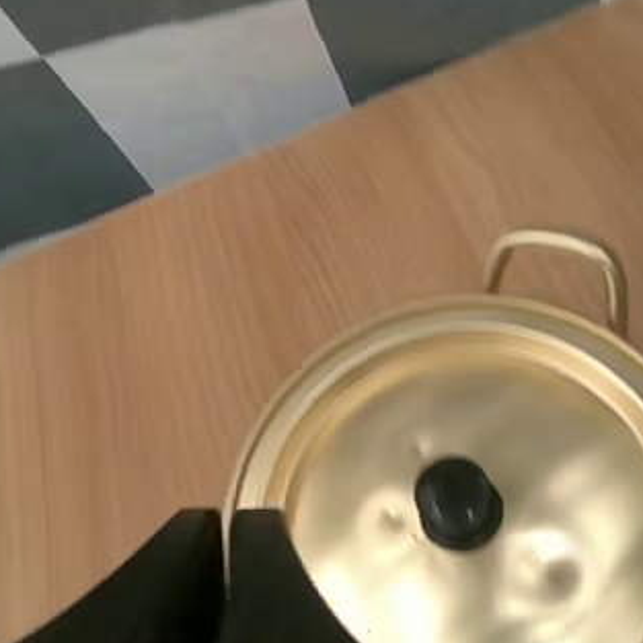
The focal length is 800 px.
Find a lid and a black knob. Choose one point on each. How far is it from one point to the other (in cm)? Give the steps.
Lid: at (500, 492), depth: about 27.1 cm
Black knob: at (459, 506), depth: about 24.8 cm
Offset in the image plane: about 1.8 cm
Depth offset = 27.1 - 24.8 = 2.3 cm
Straight-line distance = sqrt(offset in the image plane^2 + depth offset^2) = sqrt(1.8^2 + 2.3^2) = 2.9 cm
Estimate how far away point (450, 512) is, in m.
0.248
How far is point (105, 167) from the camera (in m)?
0.544
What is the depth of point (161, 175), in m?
0.552
